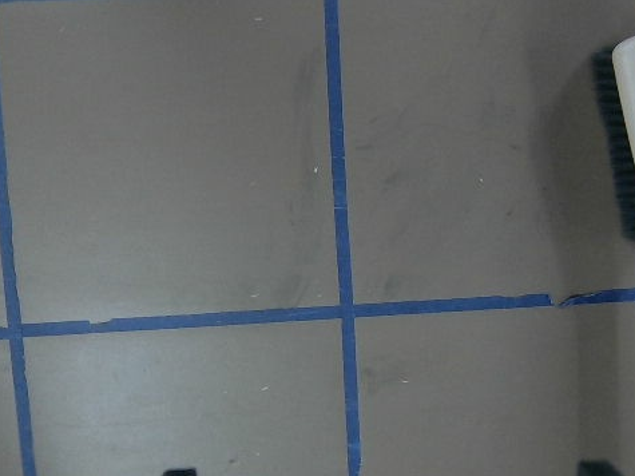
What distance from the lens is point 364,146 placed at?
45.3 cm

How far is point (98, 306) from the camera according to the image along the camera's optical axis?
0.459m

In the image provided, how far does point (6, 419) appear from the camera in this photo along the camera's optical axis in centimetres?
46.4

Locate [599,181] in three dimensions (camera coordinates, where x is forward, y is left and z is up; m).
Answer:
(0.454, -0.209, 0.042)

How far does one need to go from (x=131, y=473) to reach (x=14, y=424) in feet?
0.310

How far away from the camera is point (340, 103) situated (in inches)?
17.74

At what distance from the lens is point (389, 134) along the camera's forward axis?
45.2 centimetres

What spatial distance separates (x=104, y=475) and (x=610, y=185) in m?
0.436

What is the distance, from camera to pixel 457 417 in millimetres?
465

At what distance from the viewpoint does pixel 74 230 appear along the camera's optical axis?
0.456 metres

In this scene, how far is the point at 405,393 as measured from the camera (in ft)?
1.523

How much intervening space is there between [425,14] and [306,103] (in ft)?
0.349

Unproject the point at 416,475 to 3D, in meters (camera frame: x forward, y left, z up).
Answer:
(0.468, -0.076, -0.182)

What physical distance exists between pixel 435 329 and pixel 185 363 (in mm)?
188

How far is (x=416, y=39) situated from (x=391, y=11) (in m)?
0.027

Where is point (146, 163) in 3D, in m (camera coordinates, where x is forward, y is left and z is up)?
(0.453, 0.123, 0.053)

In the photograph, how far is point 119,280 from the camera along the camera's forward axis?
1.503ft

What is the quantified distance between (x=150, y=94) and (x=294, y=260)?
0.157 metres
